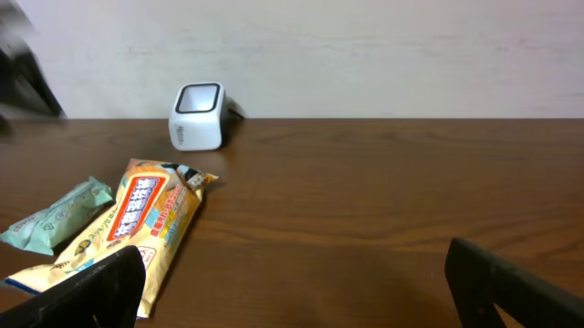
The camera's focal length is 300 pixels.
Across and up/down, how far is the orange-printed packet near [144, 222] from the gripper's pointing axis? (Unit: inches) 5.9 inches left; 4.3 inches down
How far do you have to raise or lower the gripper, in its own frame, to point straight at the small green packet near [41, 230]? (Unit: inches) 5.0 inches down
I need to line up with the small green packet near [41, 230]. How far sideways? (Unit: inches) 10.5 inches left
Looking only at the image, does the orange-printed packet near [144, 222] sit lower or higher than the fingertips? higher
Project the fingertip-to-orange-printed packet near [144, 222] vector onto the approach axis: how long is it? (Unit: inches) 6.9 inches
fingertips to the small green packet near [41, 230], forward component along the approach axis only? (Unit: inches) 7.2 inches
